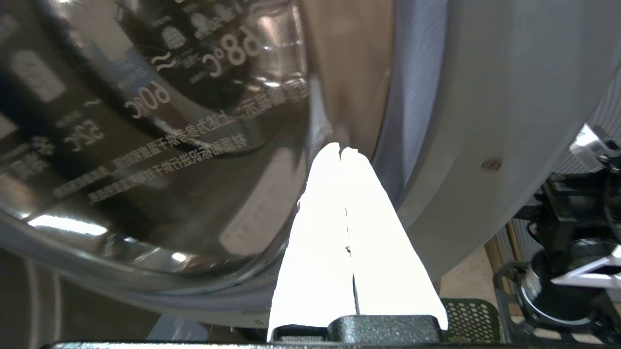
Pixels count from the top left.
Prompt: Quick one: depth of the spot at (563, 276), in cm? Digits only.
Response: 45

Prompt: Quick one: depth of the spot at (17, 281), in cm? Digits only.
Response: 35

Prompt: Quick one: depth of the spot at (89, 314), in cm? Digits only.
Response: 39

Prompt: Quick one: depth of the spot at (572, 285), in cm? Digits only.
Response: 46

Prompt: Quick one: depth of the spot at (165, 321), in cm? Digits only.
Response: 47

Prompt: Quick one: depth of the spot at (467, 309), in cm? Digits only.
Response: 123

Prompt: the depth at the spot at (449, 286), in cm? Digits only.
Response: 156

